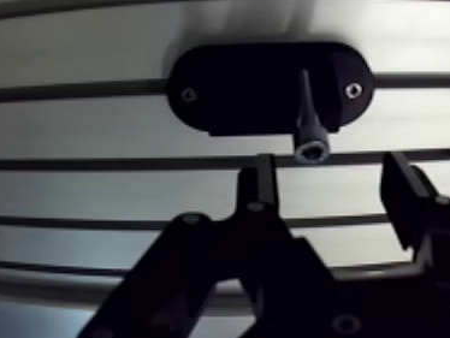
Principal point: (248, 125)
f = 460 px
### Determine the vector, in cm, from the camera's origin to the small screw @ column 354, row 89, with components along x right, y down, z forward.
(5.3, -1.8, 22.8)

